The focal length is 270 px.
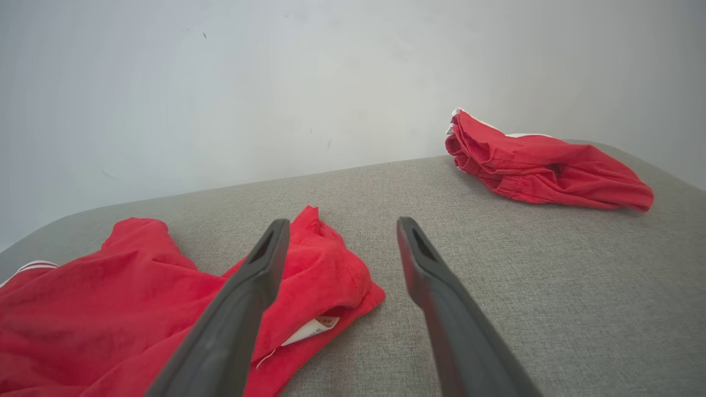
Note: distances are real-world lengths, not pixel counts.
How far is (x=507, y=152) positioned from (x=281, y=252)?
23.2cm

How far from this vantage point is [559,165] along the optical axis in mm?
252

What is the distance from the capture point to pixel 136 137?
0.566 meters

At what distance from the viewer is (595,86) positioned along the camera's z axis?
1.541ft

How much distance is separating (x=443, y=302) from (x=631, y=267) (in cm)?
20.8

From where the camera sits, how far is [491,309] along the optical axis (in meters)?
0.177

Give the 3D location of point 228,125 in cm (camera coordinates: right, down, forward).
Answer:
(-25.2, -14.6, 54.3)

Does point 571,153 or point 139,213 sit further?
point 139,213

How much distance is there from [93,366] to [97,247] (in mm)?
225

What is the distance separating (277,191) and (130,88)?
41.5 cm

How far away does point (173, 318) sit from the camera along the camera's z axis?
0.175 m

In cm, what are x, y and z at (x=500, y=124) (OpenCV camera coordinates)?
(28.3, -14.0, 51.6)

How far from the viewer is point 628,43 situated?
1.416 ft

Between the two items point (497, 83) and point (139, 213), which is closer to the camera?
point (139, 213)

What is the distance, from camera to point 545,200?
0.246m

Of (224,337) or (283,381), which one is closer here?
(224,337)

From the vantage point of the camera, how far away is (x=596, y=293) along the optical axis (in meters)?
0.173

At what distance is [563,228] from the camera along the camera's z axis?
0.225 m

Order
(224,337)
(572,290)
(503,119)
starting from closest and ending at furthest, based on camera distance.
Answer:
(224,337), (572,290), (503,119)

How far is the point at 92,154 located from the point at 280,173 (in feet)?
1.439

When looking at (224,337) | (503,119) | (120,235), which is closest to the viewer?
(224,337)

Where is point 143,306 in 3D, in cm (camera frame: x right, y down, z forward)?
(-14.9, 7.8, 18.8)

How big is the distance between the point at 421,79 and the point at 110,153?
68.6cm
